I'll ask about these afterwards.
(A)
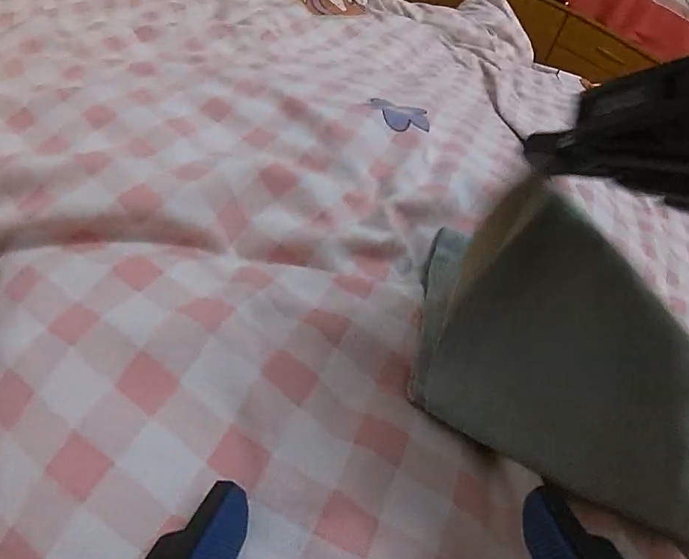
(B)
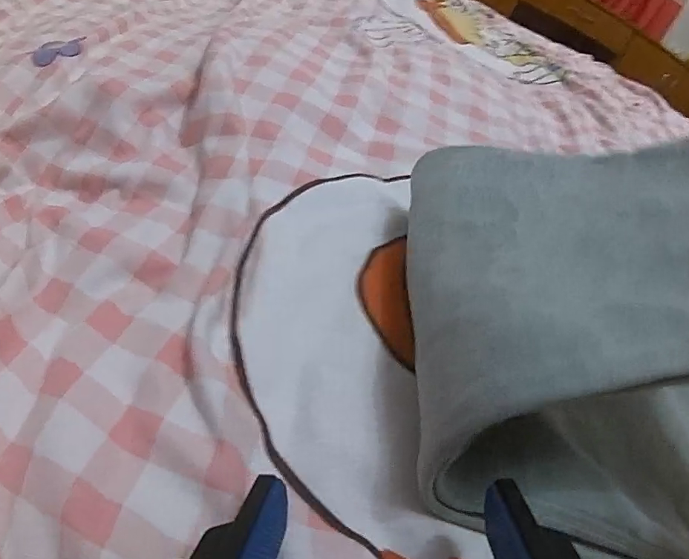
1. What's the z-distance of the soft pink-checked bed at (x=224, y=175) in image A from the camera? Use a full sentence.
The soft pink-checked bed at (x=224, y=175) in image A sits 21.7 centimeters from the camera.
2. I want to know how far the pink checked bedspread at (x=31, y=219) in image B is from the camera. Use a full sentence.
From where the picture was taken, the pink checked bedspread at (x=31, y=219) in image B is about 19.0 centimeters away.
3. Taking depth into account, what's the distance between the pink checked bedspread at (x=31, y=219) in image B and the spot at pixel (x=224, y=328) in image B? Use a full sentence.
Going straight from the pink checked bedspread at (x=31, y=219) in image B to the spot at pixel (x=224, y=328) in image B covers 13.0 centimeters.
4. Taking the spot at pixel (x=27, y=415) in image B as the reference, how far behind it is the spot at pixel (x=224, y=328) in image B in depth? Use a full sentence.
The distance from the camera to the spot at pixel (x=224, y=328) in image B exceeds that to the spot at pixel (x=27, y=415) in image B by 4.0 centimeters.
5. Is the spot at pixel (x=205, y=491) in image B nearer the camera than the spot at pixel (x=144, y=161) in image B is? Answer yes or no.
Yes.
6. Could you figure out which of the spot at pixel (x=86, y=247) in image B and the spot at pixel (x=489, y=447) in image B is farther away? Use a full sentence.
As for the spot at pixel (x=86, y=247) in image B and the spot at pixel (x=489, y=447) in image B, the farther away is the spot at pixel (x=86, y=247) in image B.
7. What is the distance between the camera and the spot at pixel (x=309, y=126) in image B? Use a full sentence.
The distance between the lens and the spot at pixel (x=309, y=126) in image B is 28.4 centimeters.
